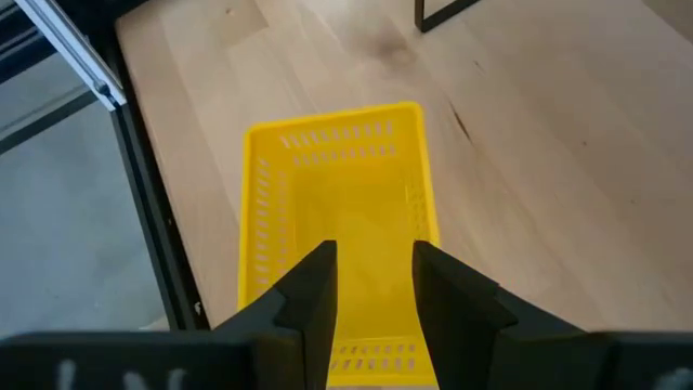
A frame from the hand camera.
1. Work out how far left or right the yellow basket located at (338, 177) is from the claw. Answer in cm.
1.6 cm to the left.
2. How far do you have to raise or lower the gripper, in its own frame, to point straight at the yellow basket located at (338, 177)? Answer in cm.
2.3 cm down.
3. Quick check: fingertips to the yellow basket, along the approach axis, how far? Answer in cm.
15.3 cm.
